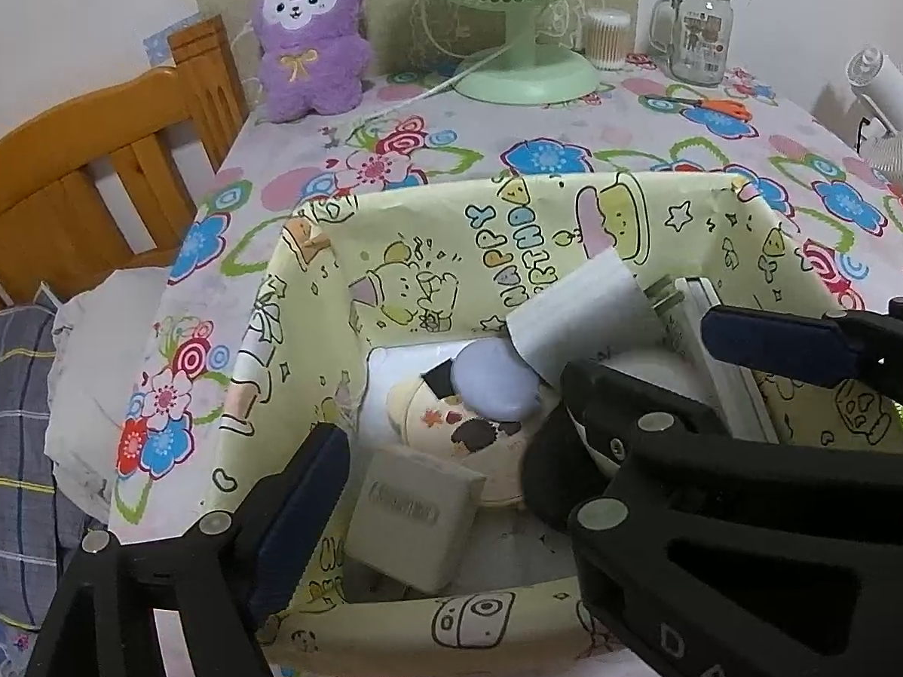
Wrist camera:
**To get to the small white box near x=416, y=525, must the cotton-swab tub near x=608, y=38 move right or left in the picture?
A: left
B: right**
A

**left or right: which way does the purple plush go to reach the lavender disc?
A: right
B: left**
A

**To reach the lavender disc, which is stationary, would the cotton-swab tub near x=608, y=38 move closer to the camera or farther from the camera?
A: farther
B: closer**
B

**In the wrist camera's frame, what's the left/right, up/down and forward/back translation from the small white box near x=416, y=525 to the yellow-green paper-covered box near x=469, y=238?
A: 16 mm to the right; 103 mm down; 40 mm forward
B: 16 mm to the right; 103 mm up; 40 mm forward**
B

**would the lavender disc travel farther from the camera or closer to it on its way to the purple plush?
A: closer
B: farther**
B

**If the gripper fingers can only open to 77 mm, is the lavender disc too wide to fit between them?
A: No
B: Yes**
A

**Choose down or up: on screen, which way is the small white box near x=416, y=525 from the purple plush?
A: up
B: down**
B

